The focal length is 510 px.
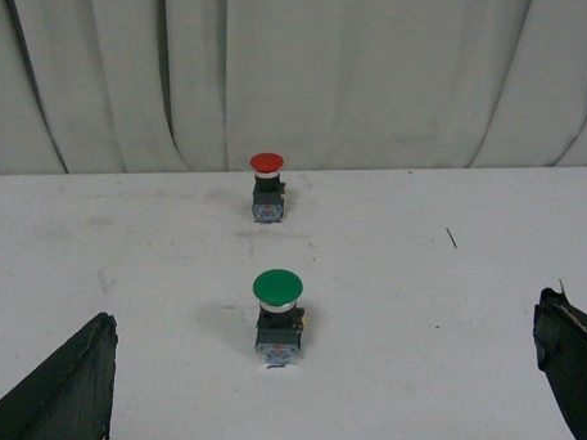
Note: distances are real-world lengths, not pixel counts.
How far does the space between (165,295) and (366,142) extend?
1.089ft

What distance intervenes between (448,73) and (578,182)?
0.760ft

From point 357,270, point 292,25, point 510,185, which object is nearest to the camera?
point 357,270

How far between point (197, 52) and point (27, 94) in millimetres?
228

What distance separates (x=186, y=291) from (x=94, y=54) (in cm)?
30.9

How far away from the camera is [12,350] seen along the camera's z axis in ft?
1.420

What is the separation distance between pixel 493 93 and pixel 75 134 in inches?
20.96

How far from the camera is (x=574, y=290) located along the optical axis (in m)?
0.503

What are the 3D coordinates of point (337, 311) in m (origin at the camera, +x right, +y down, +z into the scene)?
(0.039, 0.084, 0.474)

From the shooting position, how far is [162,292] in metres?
0.495

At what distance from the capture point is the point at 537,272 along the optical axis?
0.526 metres

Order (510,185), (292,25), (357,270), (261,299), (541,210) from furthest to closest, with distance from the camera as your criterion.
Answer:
(510,185), (541,210), (292,25), (357,270), (261,299)

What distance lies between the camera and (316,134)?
0.661 meters

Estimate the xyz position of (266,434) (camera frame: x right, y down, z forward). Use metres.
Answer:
(-0.020, 0.153, 0.370)

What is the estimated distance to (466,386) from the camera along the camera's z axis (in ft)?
1.338

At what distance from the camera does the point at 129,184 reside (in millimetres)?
672

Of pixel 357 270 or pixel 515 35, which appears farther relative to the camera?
pixel 515 35

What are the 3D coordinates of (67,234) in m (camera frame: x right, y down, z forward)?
(-0.261, 0.017, 0.576)

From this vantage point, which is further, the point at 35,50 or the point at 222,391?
the point at 35,50

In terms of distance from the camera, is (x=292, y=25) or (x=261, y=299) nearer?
(x=261, y=299)

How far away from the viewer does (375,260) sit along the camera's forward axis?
0.539 m

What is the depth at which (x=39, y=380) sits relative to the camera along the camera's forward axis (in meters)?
0.077

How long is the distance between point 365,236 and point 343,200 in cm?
8.0
